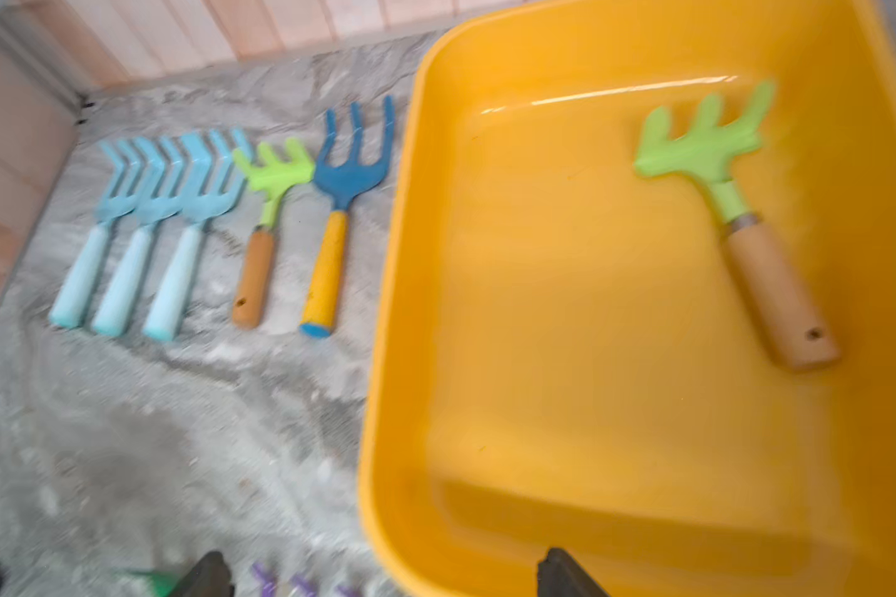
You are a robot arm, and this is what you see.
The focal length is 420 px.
In the real world, how long is the wooden handle @ <801, 342>? No need to be exact. Write numbers in words. -> Three inches
